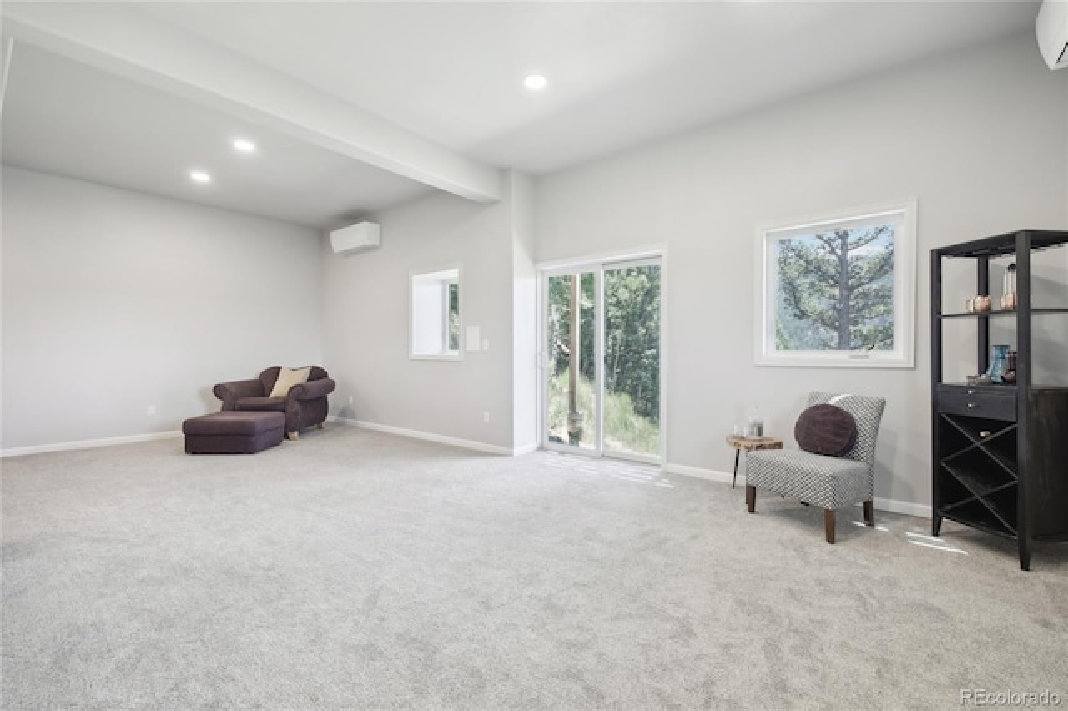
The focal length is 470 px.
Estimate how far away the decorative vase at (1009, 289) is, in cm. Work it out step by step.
Edges: (1010, 262), (1010, 309)
Actual size ~ 25.4 cm
Size in pixels = 309 - 262 = 47 px
Depth = focal length * actual size / size in pixels = 470 * 25.4 / 47 = 254.0 cm
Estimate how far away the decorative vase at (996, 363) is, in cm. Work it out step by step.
Edges: (1002, 344), (995, 383)
Actual size ~ 21.8 cm
Size in pixels = sqrt((1002 - 995)**2 + (383 - 344)**2) = 40 px
Depth = focal length * actual size / size in pixels = 470 * 21.8 / 40 = 256.1 cm
